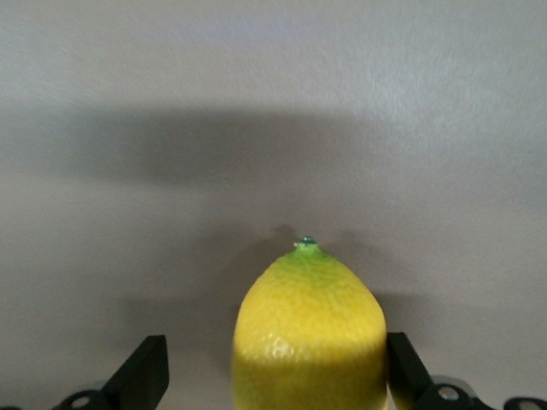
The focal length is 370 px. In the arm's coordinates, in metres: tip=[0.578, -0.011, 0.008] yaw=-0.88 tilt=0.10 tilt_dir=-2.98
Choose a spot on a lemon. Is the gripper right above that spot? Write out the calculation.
Lemon: at (310, 346)
Going straight down, the gripper lands at: (277, 338)
Gap right in the image ≈ 0.016 m
Gap up in the image ≈ 0.022 m (as if seen from straight overhead; perspective puts the point's pixel below the landing spot)
Image right, in the arm's axes = (cos(yaw), sin(yaw)) = (cos(-0.88), sin(-0.88)) = (0.637, -0.771)
Image up, in the arm's axes = (-sin(yaw), cos(yaw)) = (0.771, 0.637)
Move = gap right × image right + gap up × image up = 0.016 × (0.637, -0.771) + 0.022 × (0.771, 0.637) = (0.027, 0.002) m
Target = tip + move = (0.578, -0.011) + (0.027, 0.002) = (0.605, -0.009) m
Distance to move = √(0.027² + 0.002²) = 0.027 m
Lined up (within 0.02 m)? 0.027 ≥ 0.02, so no
